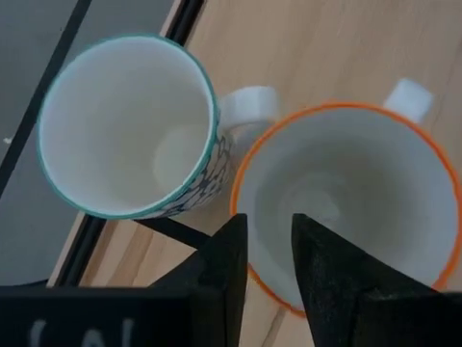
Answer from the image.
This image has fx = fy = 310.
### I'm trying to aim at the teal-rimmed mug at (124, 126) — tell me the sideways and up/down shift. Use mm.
Left by 71 mm and up by 26 mm

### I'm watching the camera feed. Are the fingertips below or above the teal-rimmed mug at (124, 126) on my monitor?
Below

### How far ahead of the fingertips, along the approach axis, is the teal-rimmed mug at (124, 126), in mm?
57 mm

